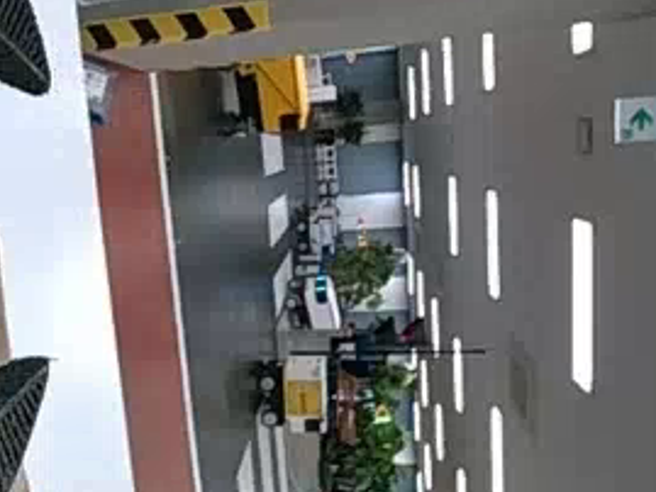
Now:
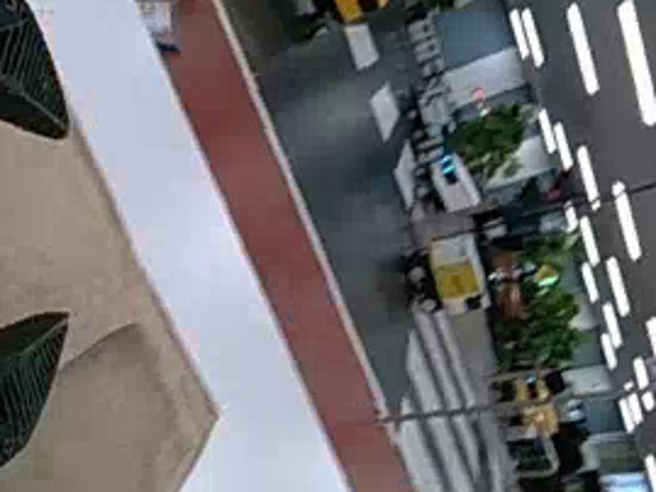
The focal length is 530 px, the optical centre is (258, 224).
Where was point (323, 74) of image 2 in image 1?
[230, 170]
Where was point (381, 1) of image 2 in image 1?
[302, 124]
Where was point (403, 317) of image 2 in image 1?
[243, 426]
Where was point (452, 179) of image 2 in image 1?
[321, 298]
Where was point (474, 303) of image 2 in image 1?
[313, 425]
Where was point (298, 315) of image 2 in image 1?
[143, 410]
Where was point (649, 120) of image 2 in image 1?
[494, 294]
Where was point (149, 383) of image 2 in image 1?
out of view
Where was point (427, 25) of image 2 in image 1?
[332, 151]
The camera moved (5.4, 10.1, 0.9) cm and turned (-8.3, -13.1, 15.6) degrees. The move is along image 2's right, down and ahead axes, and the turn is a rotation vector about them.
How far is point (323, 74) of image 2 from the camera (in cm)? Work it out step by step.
In image 1: (230, 170)
Lens distortion: small
With the camera's turn undone = (230, 170) rotated by (8.3, 13.1, -15.6) degrees = (327, 83)
Disparity in y = 83 - 74 = 9 px, too small to triangulate
Estimated depth: about 470.6 cm
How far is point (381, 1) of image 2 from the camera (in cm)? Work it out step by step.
In image 1: (302, 124)
Lens distortion: small
With the camera's turn undone = (302, 124) rotated by (8.3, 13.1, -15.6) degrees = (389, 10)
Disparity in y = 10 - 1 = 9 px, too small to triangulate
Estimated depth: about 424.9 cm
